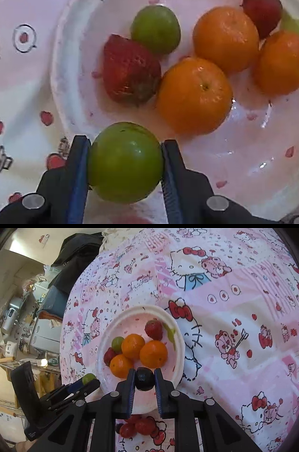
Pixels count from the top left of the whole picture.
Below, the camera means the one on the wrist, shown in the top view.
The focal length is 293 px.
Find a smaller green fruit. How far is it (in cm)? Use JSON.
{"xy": [156, 29], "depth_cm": 17.3}
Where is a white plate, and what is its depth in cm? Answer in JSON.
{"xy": [70, 34], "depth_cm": 16.7}
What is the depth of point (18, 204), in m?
0.076
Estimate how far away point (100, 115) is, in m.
0.164
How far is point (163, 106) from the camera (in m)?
0.157
